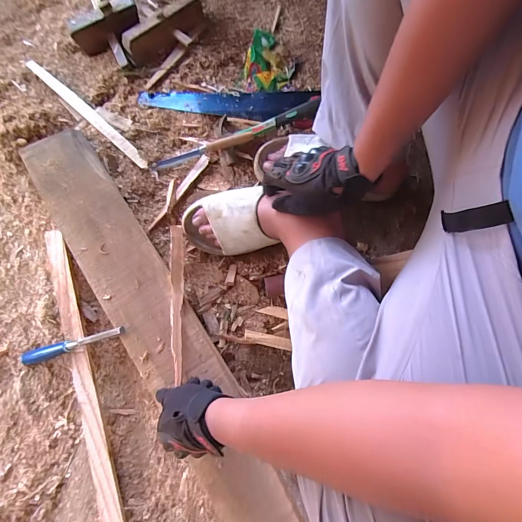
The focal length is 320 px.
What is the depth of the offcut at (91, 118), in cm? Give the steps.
Opposite edges: (29, 60), (147, 165)
Actual size ≈ 32.9 cm
Size in the image = sqrt((147 - 29)^2 + (165 - 60)^2) = 158 px
Distance = focal length * actual size / size in the image = 320 * 32.9 / 158 = 66.6 cm
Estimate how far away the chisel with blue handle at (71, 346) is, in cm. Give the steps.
Opposite edges: (20, 360), (124, 332)
Actual size ≈ 18.9 cm
Size in the image = sqrt((124 - 20)^2 + (360 - 332)^2) = 108 px
Distance = focal length * actual size / size in the image = 320 * 18.9 / 108 = 56.0 cm
